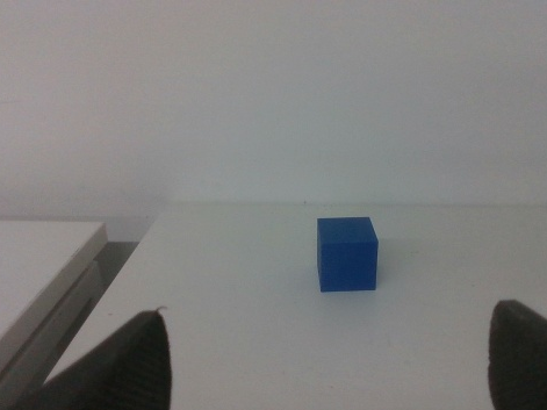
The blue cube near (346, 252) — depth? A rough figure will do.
Approximately 44 centimeters
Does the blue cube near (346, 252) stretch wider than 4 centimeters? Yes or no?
Yes
